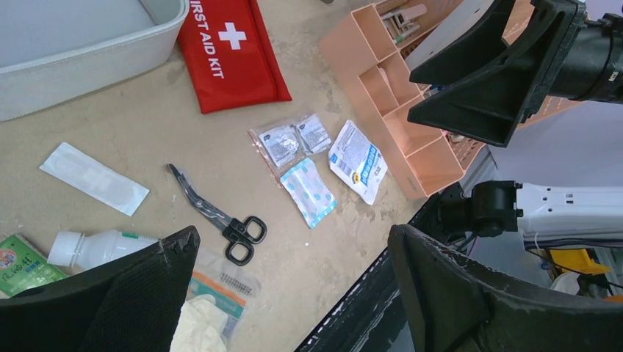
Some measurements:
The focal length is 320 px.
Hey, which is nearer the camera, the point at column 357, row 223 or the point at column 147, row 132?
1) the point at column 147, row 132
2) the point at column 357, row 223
1
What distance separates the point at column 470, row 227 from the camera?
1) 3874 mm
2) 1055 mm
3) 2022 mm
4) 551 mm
4
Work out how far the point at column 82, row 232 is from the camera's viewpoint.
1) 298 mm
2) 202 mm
1
